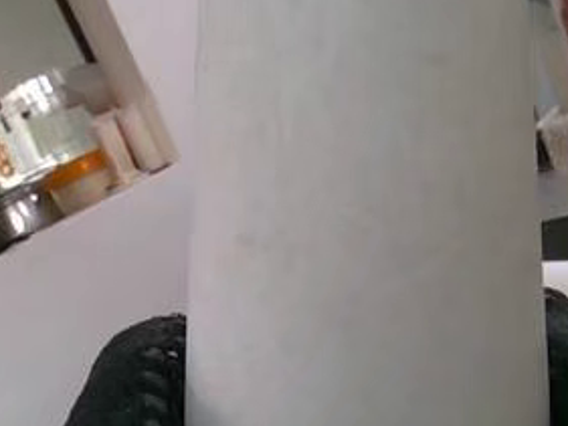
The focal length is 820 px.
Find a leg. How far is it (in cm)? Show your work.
Position in the image: (366, 352)
Endpoints: (189, 339), (543, 324)
Apparent span = √((543 - 189)² + (339 - 324)²) = 354 px
Real span ≈ 3.0 cm
Distance = focal length · real span / apparent span = 820 · 3.0 / 354 = 6.9 cm
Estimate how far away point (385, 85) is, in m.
0.07
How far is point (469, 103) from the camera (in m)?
0.07
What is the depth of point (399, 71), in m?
0.07
